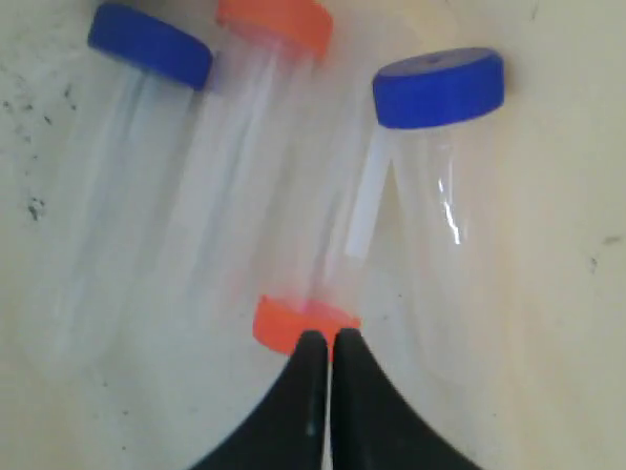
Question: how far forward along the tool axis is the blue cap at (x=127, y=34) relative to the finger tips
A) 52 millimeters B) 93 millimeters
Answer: A

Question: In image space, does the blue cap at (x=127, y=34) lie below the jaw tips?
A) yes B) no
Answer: B

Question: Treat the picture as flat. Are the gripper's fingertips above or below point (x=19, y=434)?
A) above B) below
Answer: A

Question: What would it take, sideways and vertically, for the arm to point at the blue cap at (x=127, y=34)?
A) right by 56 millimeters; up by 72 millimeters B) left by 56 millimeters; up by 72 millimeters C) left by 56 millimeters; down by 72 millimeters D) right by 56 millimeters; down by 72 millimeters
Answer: B

